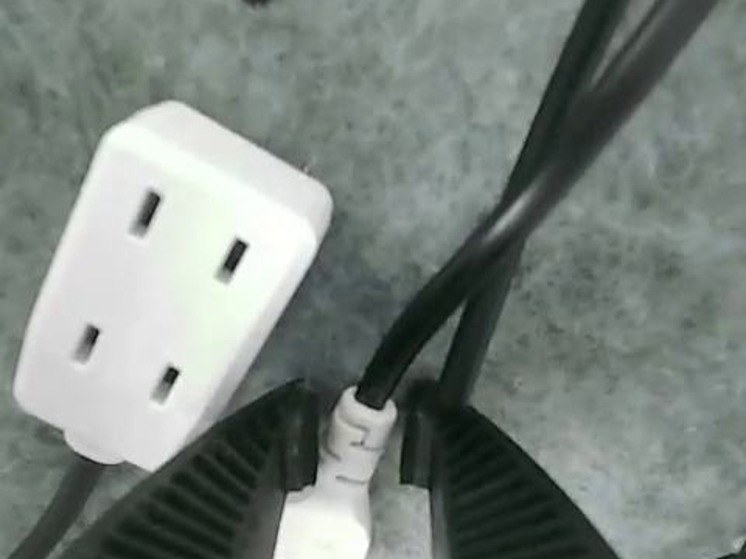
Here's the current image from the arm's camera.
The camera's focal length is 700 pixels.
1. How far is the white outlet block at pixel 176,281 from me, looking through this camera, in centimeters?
9.0 centimeters, roughly.
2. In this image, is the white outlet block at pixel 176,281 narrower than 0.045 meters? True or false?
True
